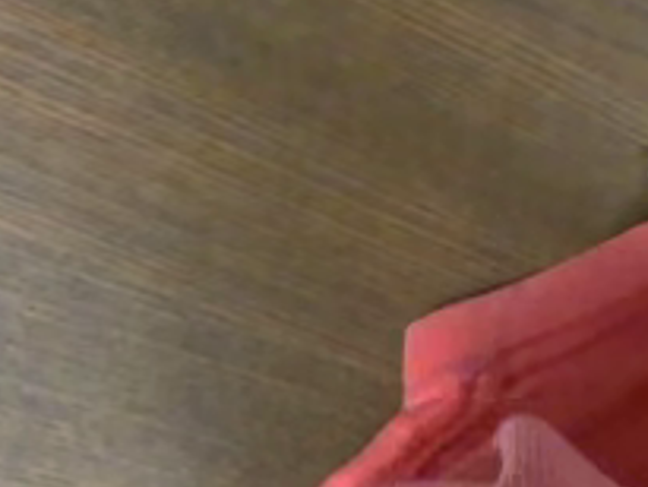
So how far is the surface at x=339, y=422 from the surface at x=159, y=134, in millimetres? approx. 83 millimeters
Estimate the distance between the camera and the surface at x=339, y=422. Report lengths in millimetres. approx. 271 millimeters
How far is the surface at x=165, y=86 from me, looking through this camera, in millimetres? approx. 260 millimeters
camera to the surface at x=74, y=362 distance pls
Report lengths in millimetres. approx. 266 millimeters
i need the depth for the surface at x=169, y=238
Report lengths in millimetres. approx. 264 millimeters
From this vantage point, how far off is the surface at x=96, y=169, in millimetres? approx. 261 millimeters
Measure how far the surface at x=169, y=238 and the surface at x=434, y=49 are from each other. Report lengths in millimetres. approx. 80 millimeters
